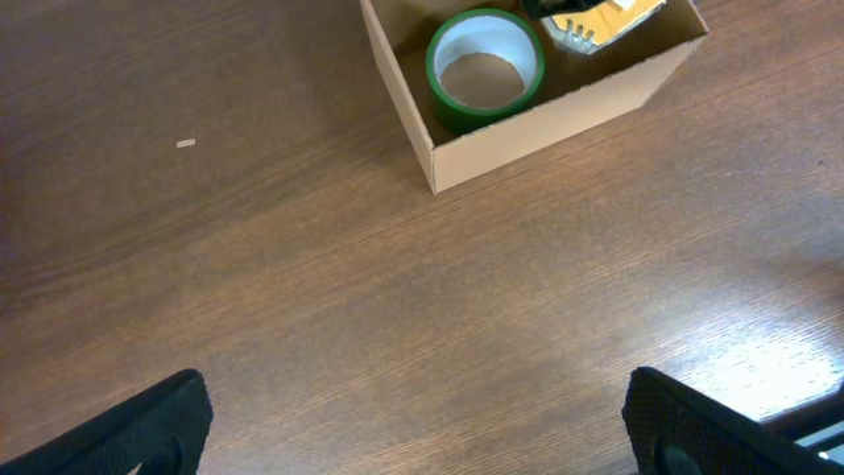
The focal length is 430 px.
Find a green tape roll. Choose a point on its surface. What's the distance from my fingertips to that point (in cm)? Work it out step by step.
Where the fingertips would meet: pixel (419, 390), depth ≈ 9.5 cm
Green tape roll: pixel (484, 31), depth ≈ 34.7 cm
Forward = object depth - fingertip depth = 34.7 - 9.5 = 25.2 cm
Right of the fingertips ≈ 5.0 cm
Down from the fingertips ≈ -20.3 cm
Straight-line distance = √(forward² + right² + down²) = √(25.2² + 5.0² + (-20.3)²) = 32.7 cm
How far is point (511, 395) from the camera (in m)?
0.334
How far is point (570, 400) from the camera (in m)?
0.331
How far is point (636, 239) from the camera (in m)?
0.347
